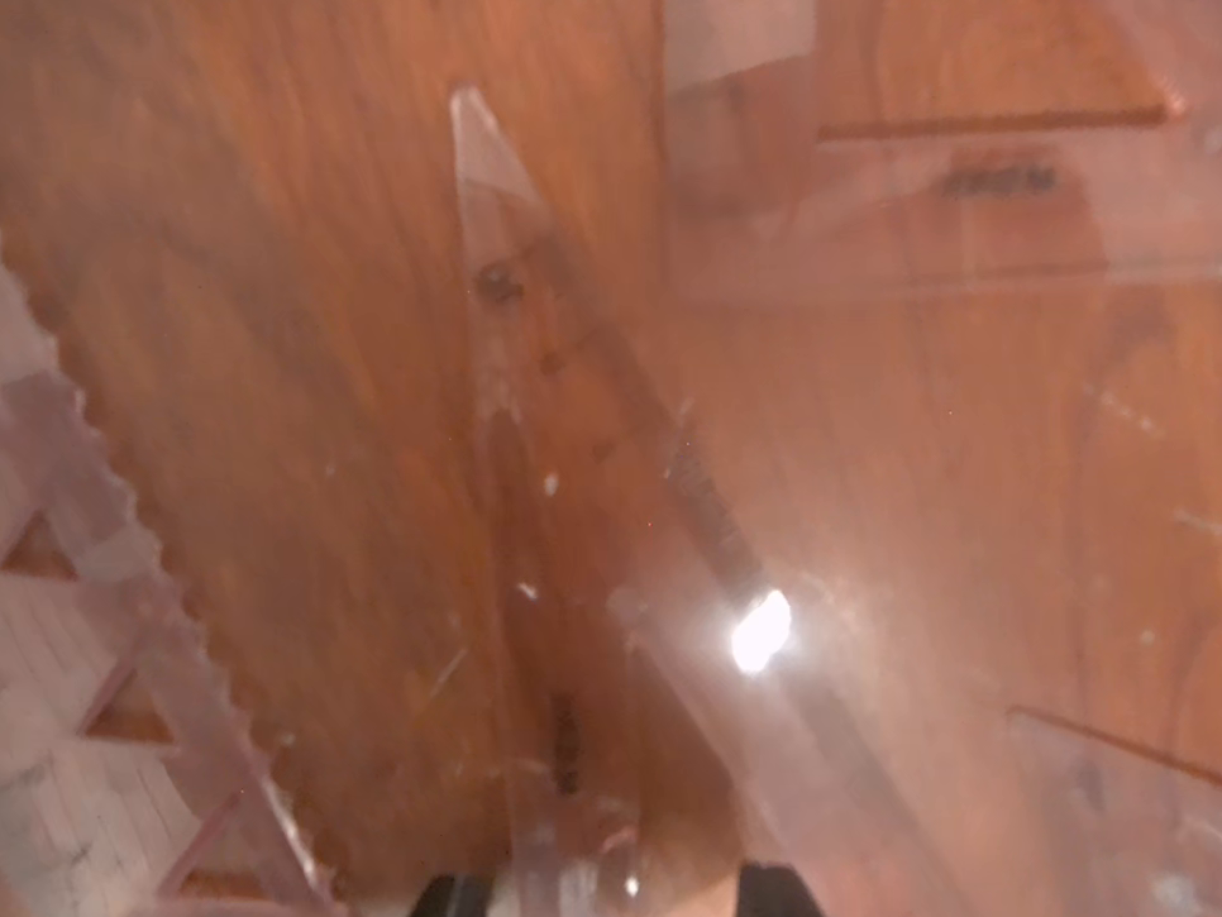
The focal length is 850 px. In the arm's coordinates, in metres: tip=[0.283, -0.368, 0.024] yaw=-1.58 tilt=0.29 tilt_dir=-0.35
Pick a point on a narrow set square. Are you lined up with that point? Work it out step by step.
Narrow set square: pixel (554, 386)
Spot straight below the gripper: (617, 829)
Offset right in the picture ≈ -0.006 m
Offset up in the picture ≈ 0.052 m
Picture right, in the arm's axes = (cos(yaw), sin(yaw)) = (cos(-1.58), sin(-1.58)) = (-0.009, -1.000)
Picture up, in the arm's axes = (-sin(yaw), cos(yaw)) = (1.000, -0.009)
Move = offset right * picture right + offset up * picture up = -0.006 * (-0.009, -1.000) + 0.052 * (1.000, -0.009) = (0.052, 0.006) m
New position = tip + move = (0.283, -0.368) + (0.052, 0.006) = (0.335, -0.362) m
Distance to move = sqrt(0.052^2 + 0.006^2) = 0.052 m
Lined up (within 0.02 m)? 0.052 >= 0.02, so no
